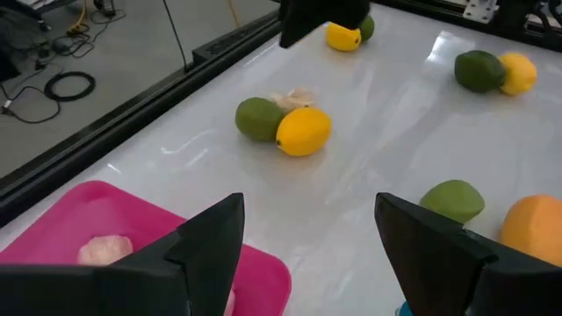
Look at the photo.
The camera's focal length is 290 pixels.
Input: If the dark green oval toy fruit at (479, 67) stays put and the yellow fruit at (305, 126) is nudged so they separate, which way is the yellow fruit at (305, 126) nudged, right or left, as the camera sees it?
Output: left
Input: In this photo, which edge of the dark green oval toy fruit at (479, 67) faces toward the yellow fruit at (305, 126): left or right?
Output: left
